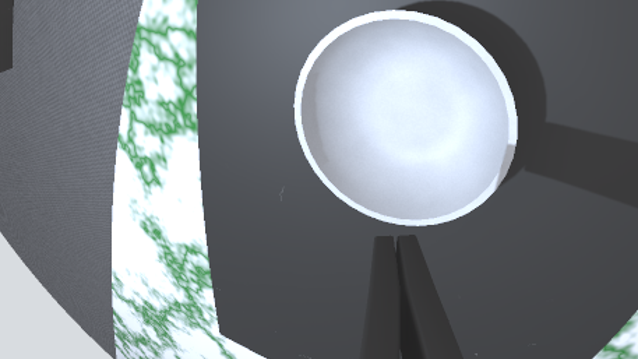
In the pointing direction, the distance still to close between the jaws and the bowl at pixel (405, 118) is 82 millimetres.
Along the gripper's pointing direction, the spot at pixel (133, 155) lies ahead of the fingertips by 154 millimetres.
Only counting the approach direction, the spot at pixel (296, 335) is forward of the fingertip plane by 97 millimetres.
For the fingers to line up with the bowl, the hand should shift 14 millimetres right.
